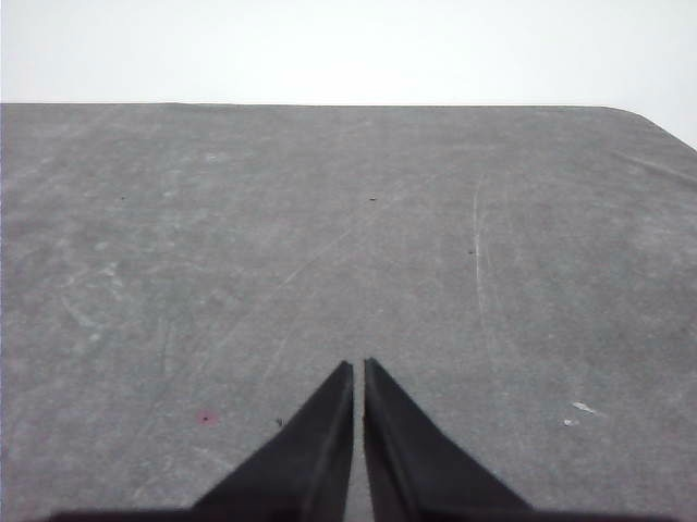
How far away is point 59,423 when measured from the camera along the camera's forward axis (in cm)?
24.4

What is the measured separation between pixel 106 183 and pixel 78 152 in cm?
9.7

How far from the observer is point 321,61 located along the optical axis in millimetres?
648

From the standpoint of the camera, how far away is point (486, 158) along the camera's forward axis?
541 mm

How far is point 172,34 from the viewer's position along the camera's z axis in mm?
628

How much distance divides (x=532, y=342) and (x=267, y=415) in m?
0.162

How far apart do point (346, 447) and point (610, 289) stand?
30.4 centimetres

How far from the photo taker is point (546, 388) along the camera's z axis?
269 mm

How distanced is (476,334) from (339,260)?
11.8 centimetres

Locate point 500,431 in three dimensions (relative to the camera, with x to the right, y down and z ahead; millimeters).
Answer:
(71, 85, 246)

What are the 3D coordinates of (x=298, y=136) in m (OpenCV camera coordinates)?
(-0.071, -0.148, 0.589)

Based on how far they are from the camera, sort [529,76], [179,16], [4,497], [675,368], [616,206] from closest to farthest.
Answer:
[4,497] → [675,368] → [616,206] → [179,16] → [529,76]

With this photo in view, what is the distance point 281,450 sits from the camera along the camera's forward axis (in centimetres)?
8.1

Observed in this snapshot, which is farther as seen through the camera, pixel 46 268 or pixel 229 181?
pixel 229 181

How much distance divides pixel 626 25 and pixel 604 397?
558 mm

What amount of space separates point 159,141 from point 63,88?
21.6 cm

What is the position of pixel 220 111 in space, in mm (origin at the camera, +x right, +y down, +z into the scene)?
(-185, -200, 665)

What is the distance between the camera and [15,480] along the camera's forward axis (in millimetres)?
218

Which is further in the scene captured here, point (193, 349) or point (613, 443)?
point (193, 349)

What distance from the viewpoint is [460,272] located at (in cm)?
35.8

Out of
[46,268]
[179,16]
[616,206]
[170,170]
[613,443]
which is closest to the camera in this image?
[613,443]

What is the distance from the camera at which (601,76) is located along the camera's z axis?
0.660 meters

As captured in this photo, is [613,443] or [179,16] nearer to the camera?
[613,443]
